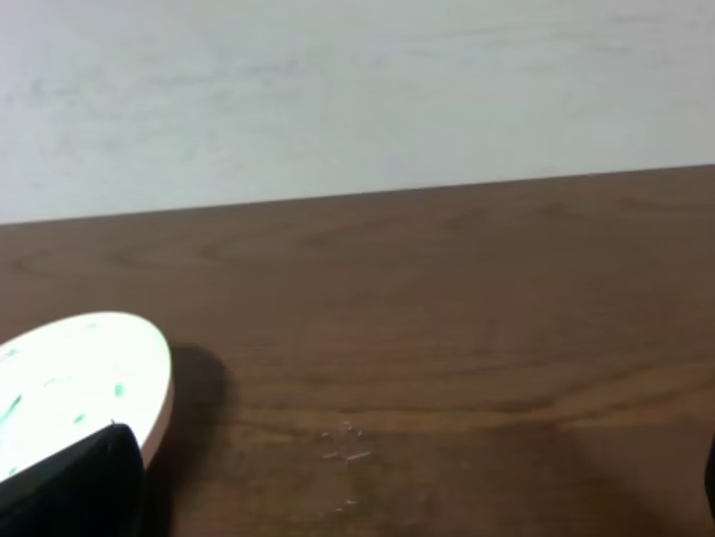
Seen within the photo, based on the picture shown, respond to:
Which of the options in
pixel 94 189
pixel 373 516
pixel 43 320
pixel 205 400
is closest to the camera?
pixel 373 516

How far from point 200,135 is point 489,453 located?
0.472m

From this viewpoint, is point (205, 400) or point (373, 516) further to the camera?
point (205, 400)

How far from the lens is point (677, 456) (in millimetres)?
281

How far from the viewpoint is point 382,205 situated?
617 mm

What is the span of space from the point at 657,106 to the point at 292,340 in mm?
424

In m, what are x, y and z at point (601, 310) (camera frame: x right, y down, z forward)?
(0.176, 0.030, 0.397)

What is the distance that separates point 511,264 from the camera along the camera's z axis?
473 millimetres

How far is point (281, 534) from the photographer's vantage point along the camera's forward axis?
289 mm

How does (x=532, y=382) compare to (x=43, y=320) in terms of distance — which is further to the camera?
(x=43, y=320)

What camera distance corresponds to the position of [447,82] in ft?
1.849

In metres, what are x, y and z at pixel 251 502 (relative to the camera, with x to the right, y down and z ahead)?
(-0.055, 0.124, 0.310)

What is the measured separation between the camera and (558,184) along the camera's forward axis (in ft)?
1.954

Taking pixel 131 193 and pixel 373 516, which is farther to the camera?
pixel 131 193

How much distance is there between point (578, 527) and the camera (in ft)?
0.854

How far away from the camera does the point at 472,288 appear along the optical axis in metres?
0.451

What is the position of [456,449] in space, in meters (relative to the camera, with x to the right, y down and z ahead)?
(0.055, 0.100, 0.314)

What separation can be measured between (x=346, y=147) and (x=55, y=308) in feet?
1.034

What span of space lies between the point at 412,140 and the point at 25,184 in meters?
0.453

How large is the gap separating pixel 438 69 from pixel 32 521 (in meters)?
0.545

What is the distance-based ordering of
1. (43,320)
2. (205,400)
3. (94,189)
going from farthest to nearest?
(94,189) → (43,320) → (205,400)

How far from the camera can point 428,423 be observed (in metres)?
0.335

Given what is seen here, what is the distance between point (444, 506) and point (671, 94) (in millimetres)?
468
